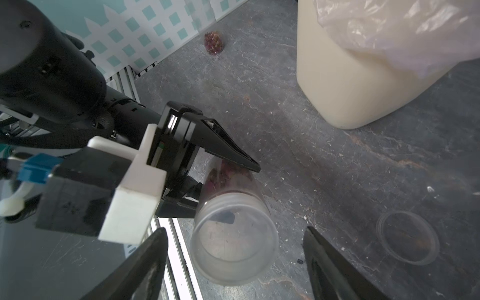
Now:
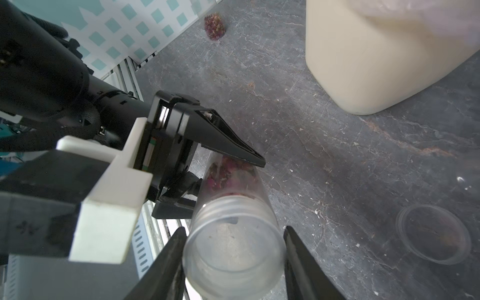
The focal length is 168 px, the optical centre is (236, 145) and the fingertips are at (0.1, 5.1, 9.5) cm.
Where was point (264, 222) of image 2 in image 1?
[262, 215]
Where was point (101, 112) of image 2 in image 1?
[114, 117]
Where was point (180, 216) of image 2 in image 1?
[182, 215]
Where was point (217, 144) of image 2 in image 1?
[218, 149]
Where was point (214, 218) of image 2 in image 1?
[219, 207]
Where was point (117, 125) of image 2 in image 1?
[128, 130]
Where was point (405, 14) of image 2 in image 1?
[374, 51]
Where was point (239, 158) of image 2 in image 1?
[237, 163]
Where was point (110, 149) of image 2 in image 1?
[131, 149]
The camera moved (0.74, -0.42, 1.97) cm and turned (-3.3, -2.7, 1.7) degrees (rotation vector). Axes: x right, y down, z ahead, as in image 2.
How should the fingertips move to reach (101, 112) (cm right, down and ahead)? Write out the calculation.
In image 1: (114, 117)
Lens distortion: small
Corrected for the turn = (114, 117) rotated by (3.3, 2.7, -1.7) degrees = (124, 111)
Shift in x = 124 − 101 = 23 px
Pixels from centre = 124 − 236 = -112 px
Depth = (focal length × move right − pixels from centre × move ahead) ÷ shift = (168 × 0.74 − (-112) × 1.97) ÷ 23 = (124.32 − (-220.64)) ÷ 23 = 344.96 ÷ 23 = 15.0 cm
Right of the camera ≈ -12.1 cm
Down from the camera ≈ -2.8 cm
From the fingertips = (right, down, depth) − fingertips = (-12.1, -2.8, 15.0) − (0.1, 5.1, 9.5) = (-12.2, -7.9, 5.5) cm
Is that point where the fingertips would close? no
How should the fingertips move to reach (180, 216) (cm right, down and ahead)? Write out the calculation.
In image 1: (182, 215)
Lens distortion: small
Corrected for the turn = (182, 215) rotated by (3.3, 2.7, -1.7) degrees = (194, 204)
Shift in x = 194 − 180 = 14 px
Pixels from centre = 194 − 236 = -42 px
Depth = (focal length × move right − pixels from centre × move ahead) ÷ shift = (168 × 0.74 − (-42) × 1.97) ÷ 14 = (124.32 − (-82.74)) ÷ 14 = 207.06 ÷ 14 = 14.8 cm
Right of the camera ≈ -4.9 cm
Down from the camera ≈ 5.8 cm
From the fingertips = (right, down, depth) − fingertips = (-4.9, 5.8, 14.8) − (0.1, 5.1, 9.5) = (-5.0, 0.7, 5.3) cm
Is that point where the fingertips would close? no
